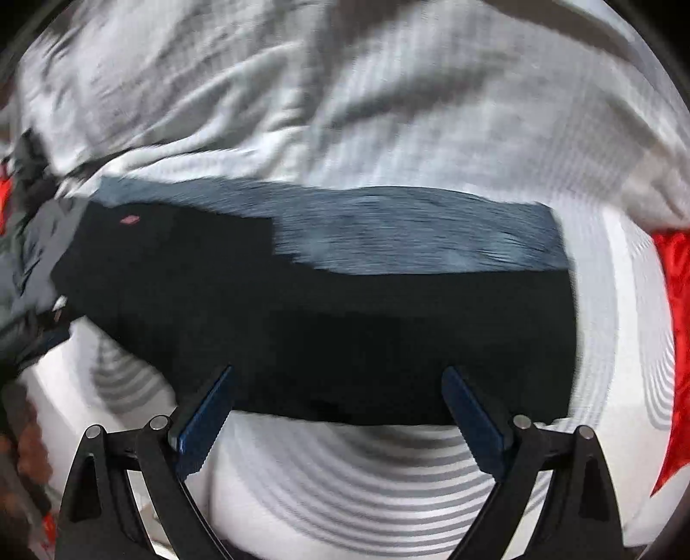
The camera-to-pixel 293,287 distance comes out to 19.5 centimetres.
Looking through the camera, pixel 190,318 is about 19.5 centimetres away.
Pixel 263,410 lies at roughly 17.7 centimetres from the camera.
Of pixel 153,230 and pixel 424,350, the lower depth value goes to pixel 424,350.
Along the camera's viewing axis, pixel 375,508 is 15.2 centimetres out.
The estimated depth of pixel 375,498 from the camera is 15.5 centimetres.
